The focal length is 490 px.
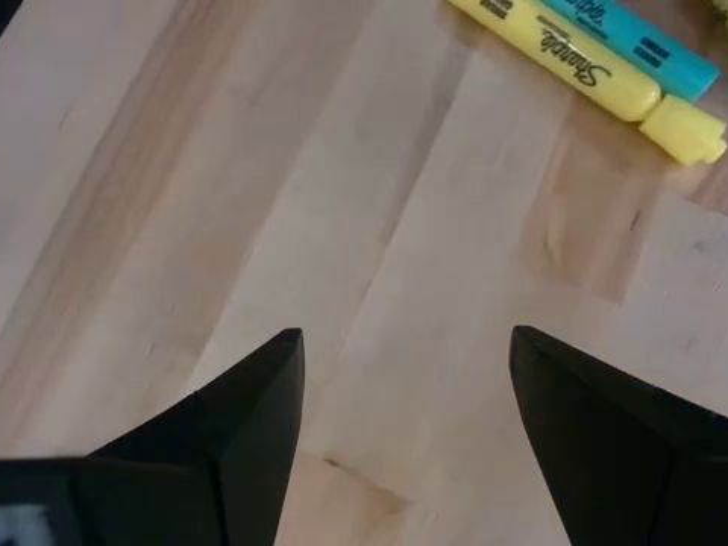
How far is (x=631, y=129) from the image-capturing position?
19.1 centimetres

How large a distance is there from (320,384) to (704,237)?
15.3cm

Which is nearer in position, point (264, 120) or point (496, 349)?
point (496, 349)

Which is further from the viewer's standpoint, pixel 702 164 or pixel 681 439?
pixel 702 164

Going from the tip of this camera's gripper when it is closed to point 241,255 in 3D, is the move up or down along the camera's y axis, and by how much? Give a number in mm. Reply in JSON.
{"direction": "up", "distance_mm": 25}

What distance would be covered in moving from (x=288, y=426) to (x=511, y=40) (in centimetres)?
17.3

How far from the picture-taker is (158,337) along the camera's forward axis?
0.600 ft

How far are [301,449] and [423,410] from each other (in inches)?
1.78

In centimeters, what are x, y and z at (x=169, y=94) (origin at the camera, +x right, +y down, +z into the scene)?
(-8.0, -7.3, 20.2)

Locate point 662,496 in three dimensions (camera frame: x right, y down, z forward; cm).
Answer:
(3.8, 2.8, 6.1)

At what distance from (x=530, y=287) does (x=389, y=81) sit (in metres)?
0.099

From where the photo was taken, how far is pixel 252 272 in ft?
0.611

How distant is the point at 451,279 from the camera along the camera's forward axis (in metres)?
0.183

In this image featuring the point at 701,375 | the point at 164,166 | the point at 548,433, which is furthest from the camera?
the point at 164,166

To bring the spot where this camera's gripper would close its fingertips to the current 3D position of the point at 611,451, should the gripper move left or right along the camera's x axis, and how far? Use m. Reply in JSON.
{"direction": "right", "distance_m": 0.024}

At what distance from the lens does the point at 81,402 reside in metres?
0.179

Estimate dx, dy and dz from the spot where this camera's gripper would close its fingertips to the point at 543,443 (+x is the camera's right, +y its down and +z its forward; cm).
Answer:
(2.2, 1.4, -1.7)

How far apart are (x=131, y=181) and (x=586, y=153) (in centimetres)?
17.9

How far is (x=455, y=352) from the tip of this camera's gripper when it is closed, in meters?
0.073

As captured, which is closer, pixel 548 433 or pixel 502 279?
pixel 548 433

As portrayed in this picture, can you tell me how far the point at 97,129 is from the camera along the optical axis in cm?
20.0

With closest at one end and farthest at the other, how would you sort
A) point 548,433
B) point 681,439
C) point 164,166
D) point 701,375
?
point 681,439 < point 548,433 < point 701,375 < point 164,166

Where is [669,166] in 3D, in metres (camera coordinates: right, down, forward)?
(0.118, -0.041, 0.188)

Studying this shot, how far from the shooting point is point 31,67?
206 mm

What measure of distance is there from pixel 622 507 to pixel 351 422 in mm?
115

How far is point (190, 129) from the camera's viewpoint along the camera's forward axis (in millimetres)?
198

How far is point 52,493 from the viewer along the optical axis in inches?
1.41
